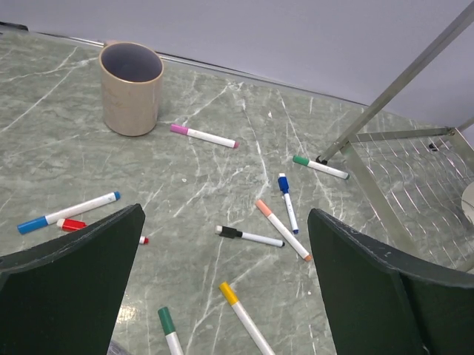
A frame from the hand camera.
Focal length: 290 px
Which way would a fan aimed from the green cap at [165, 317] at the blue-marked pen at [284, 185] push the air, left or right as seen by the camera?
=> right
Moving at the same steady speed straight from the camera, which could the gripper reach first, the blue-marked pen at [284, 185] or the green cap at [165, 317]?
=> the green cap
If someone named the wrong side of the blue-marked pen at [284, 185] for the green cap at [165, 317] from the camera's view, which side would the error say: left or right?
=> right
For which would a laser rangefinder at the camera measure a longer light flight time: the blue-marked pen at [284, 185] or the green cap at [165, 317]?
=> the blue-marked pen
